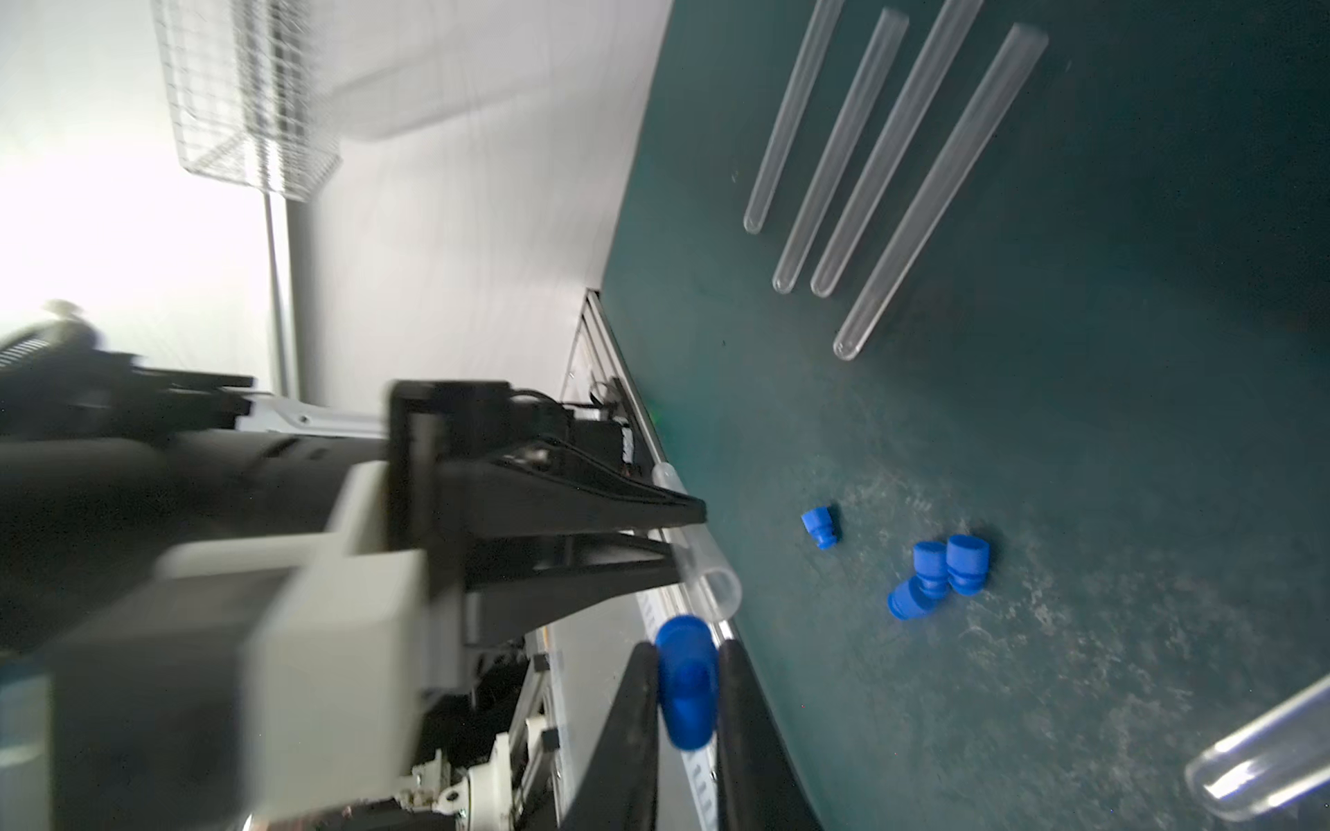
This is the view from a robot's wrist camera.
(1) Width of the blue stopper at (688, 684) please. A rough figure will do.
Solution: Around 1 cm, I'd say.
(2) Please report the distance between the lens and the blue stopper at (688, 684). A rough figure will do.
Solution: Depth: 8 cm.
